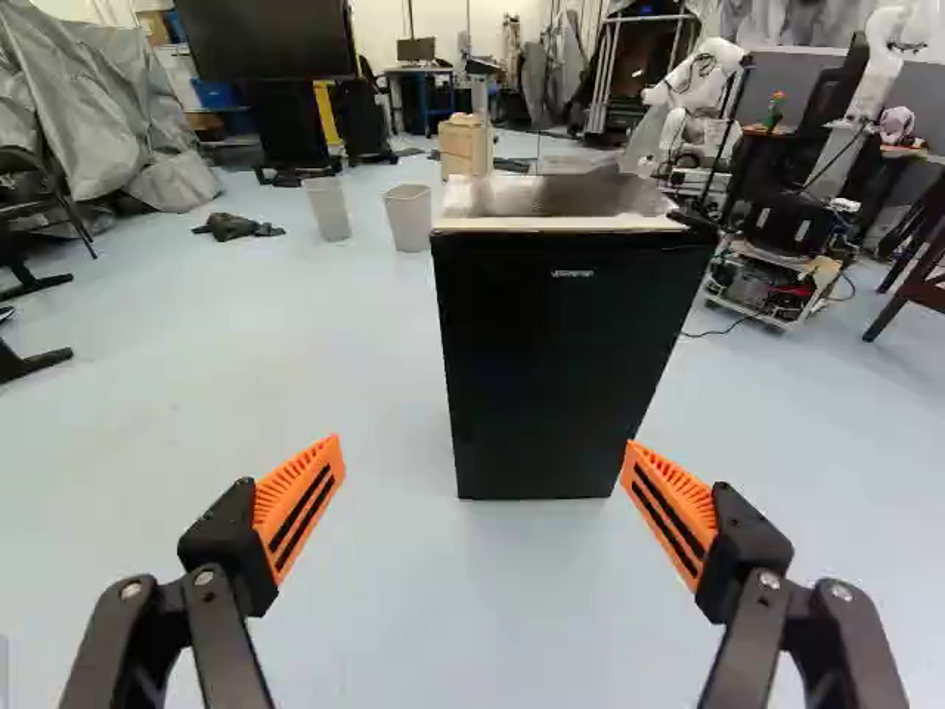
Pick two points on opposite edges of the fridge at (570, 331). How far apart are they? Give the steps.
Real size ≈ 46.3 cm
Endpoints: (442, 344), (684, 320)
Size in pixels = √((684 - 442)² + (344 - 320)²) = 243 px
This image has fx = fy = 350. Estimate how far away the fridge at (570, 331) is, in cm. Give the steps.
Distance from the camera = focal length × real size / size in pixels = 350 × 46.3 / 243 = 66.7 cm
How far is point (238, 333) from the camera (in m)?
1.72
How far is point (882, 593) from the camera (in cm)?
86.7
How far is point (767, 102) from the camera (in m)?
2.49
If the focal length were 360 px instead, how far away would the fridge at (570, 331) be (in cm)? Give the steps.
Distance from the camera = focal length × real size / size in pixels = 360 × 46.3 / 243 = 68.6 cm
